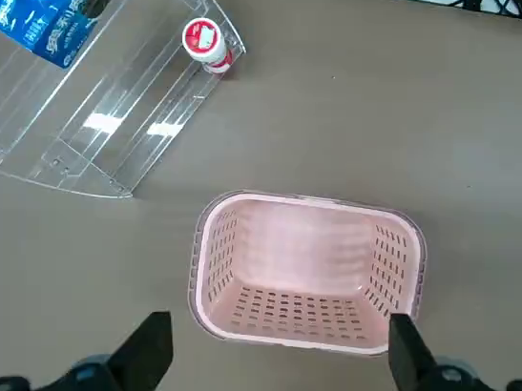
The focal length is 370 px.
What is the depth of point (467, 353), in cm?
67.8
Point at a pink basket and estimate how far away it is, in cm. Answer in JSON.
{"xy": [302, 272], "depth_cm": 65.0}
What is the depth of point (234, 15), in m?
0.618
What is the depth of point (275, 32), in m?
0.623
